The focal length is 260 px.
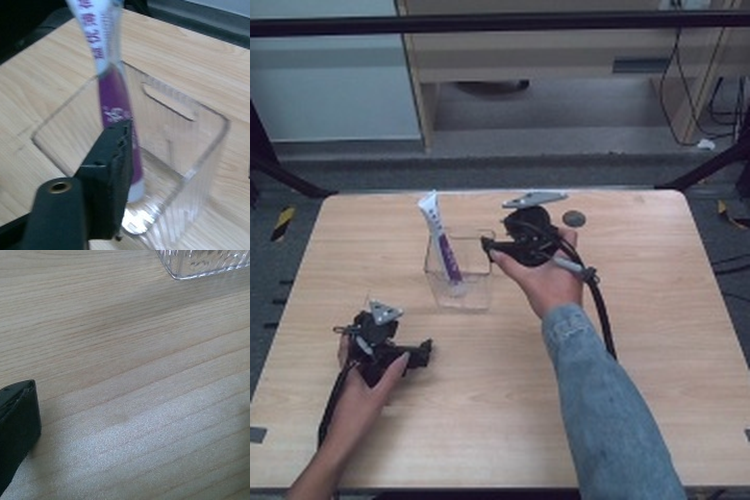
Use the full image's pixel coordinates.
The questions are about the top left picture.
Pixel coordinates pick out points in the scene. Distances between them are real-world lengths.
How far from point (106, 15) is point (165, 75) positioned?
0.21 metres

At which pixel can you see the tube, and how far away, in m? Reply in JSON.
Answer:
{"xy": [108, 69], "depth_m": 0.178}

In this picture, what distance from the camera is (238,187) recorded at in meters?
0.24

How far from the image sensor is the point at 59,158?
0.21 metres

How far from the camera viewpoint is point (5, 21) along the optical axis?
1431mm

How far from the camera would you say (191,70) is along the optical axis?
0.36 meters

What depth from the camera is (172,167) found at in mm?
271

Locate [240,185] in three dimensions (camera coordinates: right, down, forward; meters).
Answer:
(0.113, 0.060, 0.243)

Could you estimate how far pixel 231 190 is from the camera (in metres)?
0.24

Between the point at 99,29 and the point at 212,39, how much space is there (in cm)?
27.9

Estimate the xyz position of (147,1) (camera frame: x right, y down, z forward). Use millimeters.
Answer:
(148, -779, 1649)

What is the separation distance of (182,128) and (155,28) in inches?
11.03

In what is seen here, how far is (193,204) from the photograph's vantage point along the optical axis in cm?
20.2

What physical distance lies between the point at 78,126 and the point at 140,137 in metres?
0.08

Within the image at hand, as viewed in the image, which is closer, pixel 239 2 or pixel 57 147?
pixel 57 147

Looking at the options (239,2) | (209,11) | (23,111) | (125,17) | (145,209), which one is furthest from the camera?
(209,11)

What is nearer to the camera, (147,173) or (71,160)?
(71,160)

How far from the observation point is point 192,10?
1.48m
